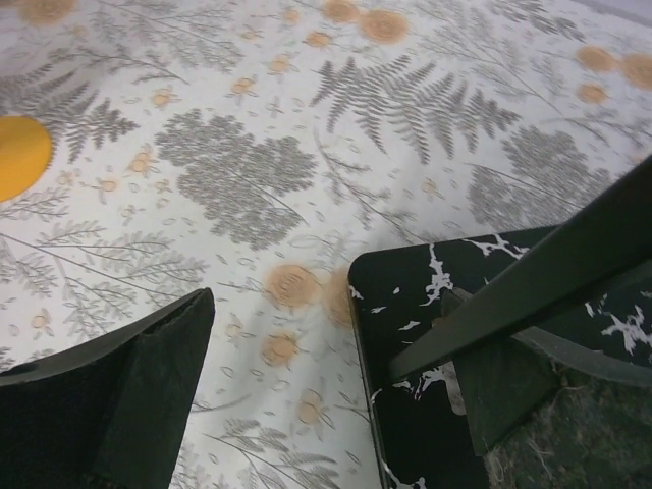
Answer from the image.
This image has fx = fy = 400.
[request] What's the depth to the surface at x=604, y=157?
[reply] 11.3 in
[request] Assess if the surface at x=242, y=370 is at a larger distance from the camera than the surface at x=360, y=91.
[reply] no
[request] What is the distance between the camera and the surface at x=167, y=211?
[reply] 10.5 in
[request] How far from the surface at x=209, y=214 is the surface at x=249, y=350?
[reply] 3.7 in
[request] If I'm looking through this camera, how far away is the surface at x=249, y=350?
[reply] 9.1 in
